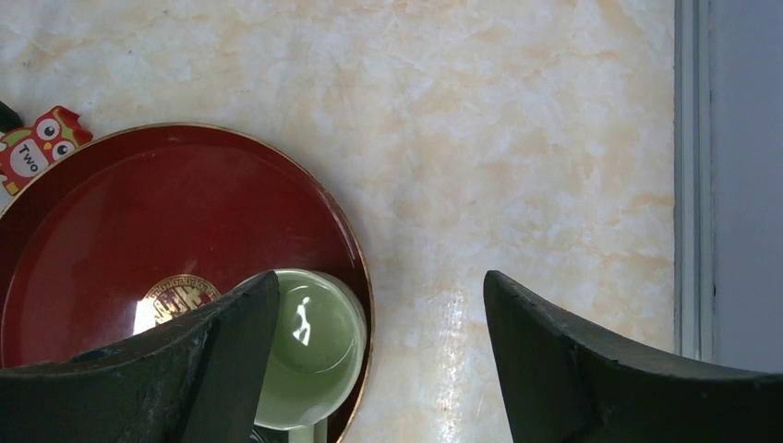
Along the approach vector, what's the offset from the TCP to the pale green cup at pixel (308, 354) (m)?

0.039 meters

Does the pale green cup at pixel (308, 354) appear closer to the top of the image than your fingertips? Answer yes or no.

no

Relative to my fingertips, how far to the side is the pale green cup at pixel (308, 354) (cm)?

5.9 centimeters left

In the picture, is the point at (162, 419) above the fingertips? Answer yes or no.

no

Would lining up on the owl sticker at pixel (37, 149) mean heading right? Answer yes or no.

no

